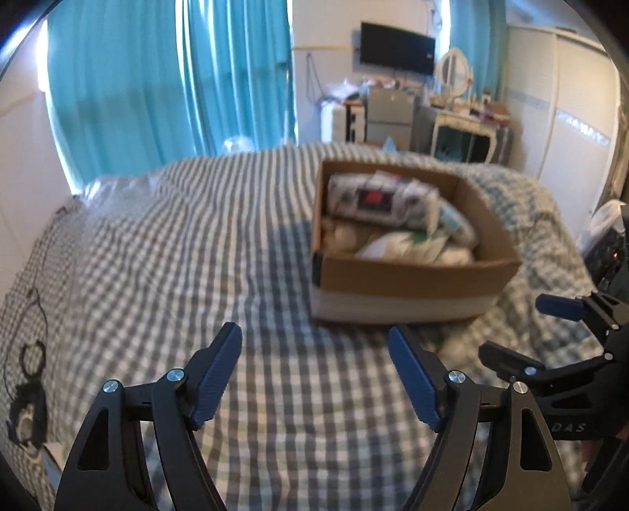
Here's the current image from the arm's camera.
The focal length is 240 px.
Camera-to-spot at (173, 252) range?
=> about 11.9 inches
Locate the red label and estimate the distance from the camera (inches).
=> (373, 200), 9.0 inches
